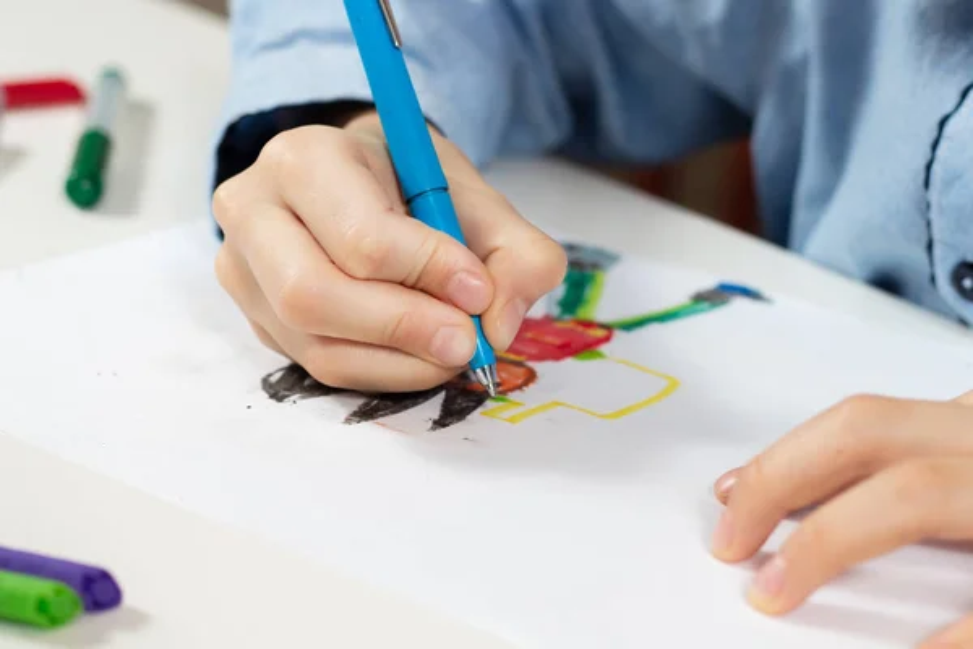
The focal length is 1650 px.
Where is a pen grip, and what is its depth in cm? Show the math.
Position in the image: (450, 224)
Endpoints: (430, 192), (488, 365)
Apparent span = √((488 - 430)² + (365 - 192)²) = 182 px
Physical span ≈ 3.8 cm
Distance from the camera = focal length · physical span / apparent span = 1650 · 3.8 / 182 = 34.5 cm
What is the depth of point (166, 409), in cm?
33.3
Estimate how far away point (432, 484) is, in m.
0.32
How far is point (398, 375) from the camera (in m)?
0.34
